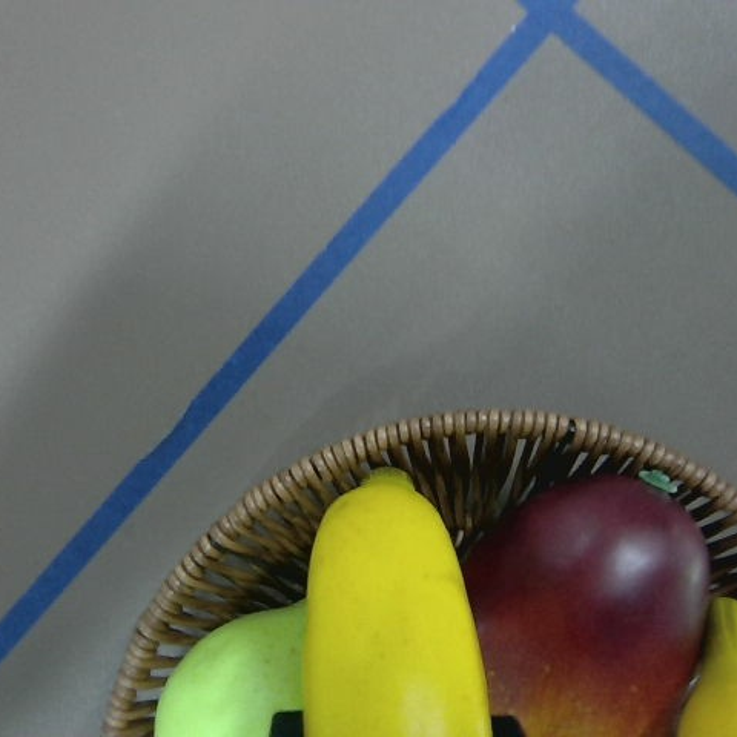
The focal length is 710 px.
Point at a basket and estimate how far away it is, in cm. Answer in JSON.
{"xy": [475, 461], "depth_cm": 21.8}
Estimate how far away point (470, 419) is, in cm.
20.4
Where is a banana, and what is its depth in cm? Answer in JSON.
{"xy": [392, 660], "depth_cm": 12.9}
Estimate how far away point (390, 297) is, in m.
0.24
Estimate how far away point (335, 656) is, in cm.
13.4
